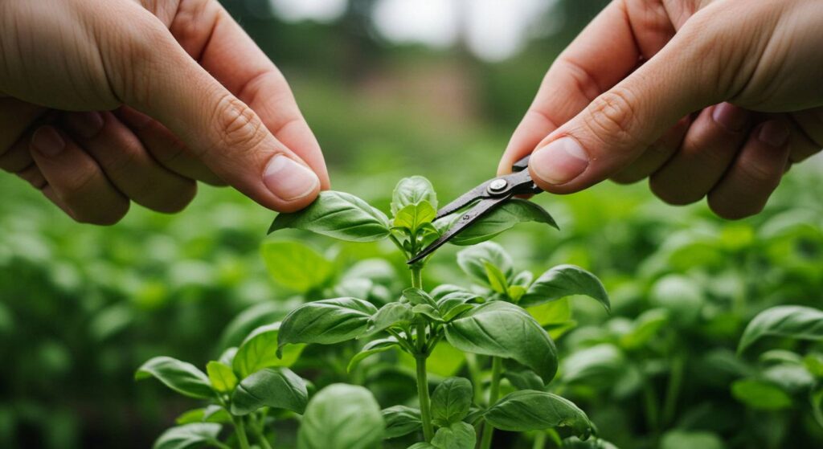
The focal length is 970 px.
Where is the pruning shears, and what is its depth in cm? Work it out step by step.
Pixel: (484, 202)
Opposite edges: (407, 263), (526, 170)
Size in pixels = √((526 - 407)² + (263 - 170)²) = 151 px
Physical size ≈ 4.9 cm
Depth = focal length × physical size / size in pixels = 970 × 4.9 / 151 = 31.5 cm
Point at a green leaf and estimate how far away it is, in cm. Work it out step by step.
Pixel: (337, 218)
Opposite edges: (277, 215), (387, 221)
Size in pixels = √((387 - 277)² + (221 - 215)²) = 110 px
Physical size ≈ 3.3 cm
Depth = focal length × physical size / size in pixels = 970 × 3.3 / 110 = 29.1 cm
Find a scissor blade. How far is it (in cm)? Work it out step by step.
Pixel: (460, 226)
Opposite edges: (407, 263), (509, 196)
Size in pixels = √((509 - 407)² + (263 - 196)²) = 122 px
Physical size ≈ 3.8 cm
Depth = focal length × physical size / size in pixels = 970 × 3.8 / 122 = 30.2 cm
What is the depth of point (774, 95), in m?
0.333
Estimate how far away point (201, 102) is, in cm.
31.3
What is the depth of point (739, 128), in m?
0.394
